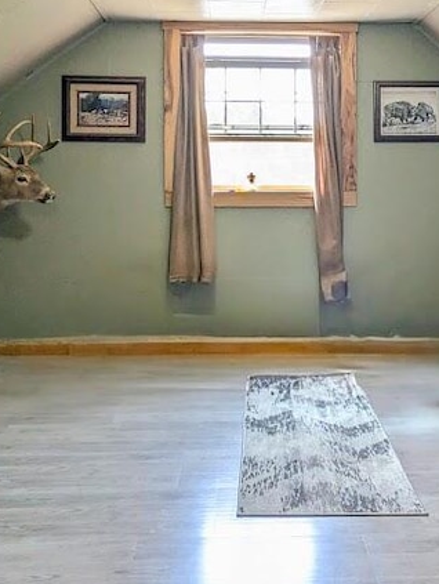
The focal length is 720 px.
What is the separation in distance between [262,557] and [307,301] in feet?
10.7

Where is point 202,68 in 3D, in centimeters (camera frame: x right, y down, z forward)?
(-13, -170, 531)

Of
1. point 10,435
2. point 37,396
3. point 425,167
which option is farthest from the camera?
point 425,167

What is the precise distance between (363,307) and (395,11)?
2.24 metres

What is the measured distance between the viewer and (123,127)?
17.8 ft

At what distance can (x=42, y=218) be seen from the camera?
552 cm

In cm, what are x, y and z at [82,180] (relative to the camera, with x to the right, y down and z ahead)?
(-104, -86, 550)

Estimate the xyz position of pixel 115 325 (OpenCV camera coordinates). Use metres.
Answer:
(-0.79, 0.24, 5.64)

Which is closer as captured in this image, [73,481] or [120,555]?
[120,555]

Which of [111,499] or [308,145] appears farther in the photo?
[308,145]

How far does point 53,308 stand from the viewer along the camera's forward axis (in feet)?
18.4

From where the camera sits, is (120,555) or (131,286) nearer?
(120,555)

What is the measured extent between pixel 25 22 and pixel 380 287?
317cm

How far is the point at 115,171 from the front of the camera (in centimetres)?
550

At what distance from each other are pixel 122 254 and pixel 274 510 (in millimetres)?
3147

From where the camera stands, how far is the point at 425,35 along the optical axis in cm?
522

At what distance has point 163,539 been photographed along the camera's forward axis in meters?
2.60

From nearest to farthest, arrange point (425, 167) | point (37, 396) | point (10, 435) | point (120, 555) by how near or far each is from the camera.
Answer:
point (120, 555) < point (10, 435) < point (37, 396) < point (425, 167)

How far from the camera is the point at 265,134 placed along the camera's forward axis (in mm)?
5514

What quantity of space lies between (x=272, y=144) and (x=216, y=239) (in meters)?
0.88

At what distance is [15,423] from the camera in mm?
3926

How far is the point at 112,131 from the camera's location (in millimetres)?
5435

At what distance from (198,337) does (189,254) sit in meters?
0.65
